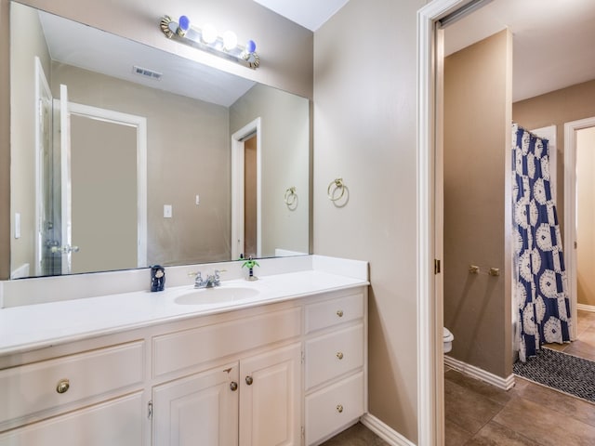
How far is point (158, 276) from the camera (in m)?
1.396
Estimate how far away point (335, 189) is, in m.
1.874
